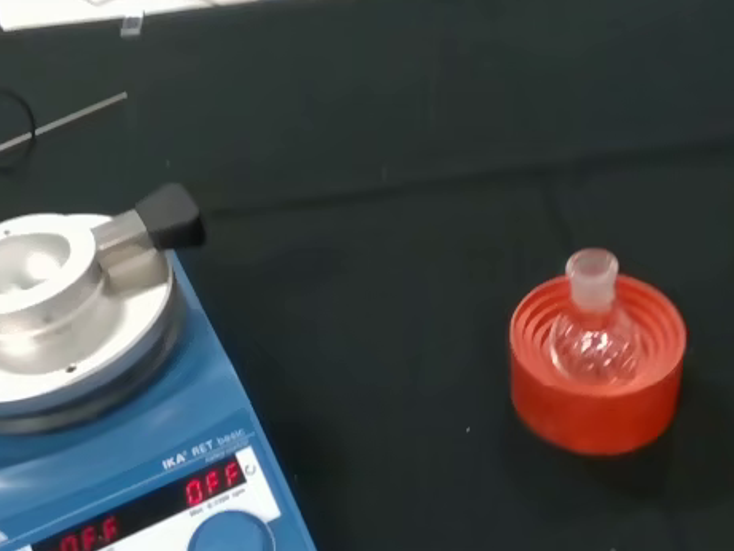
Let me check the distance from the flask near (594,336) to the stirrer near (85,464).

Approx. 274 mm.

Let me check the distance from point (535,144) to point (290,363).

Approx. 277 mm.

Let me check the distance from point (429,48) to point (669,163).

Approx. 262 mm.

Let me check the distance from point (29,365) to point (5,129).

Approx. 406 mm.

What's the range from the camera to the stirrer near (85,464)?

Approx. 500 mm.

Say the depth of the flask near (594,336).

Approx. 527 mm.

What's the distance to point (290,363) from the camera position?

Approx. 611 mm.

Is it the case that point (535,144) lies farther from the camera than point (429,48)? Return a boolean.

False

